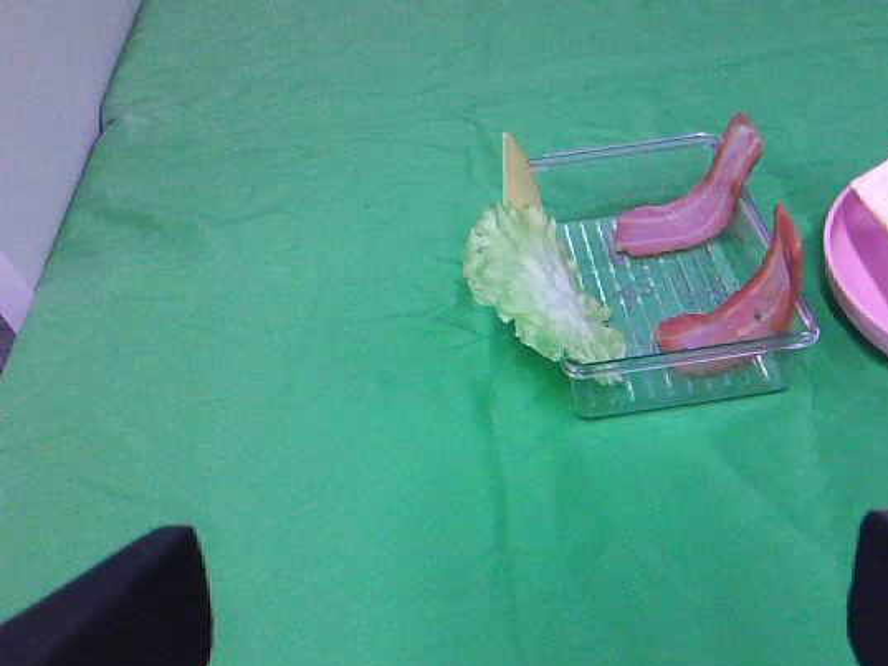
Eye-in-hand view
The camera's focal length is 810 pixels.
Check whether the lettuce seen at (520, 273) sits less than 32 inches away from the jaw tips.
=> Yes
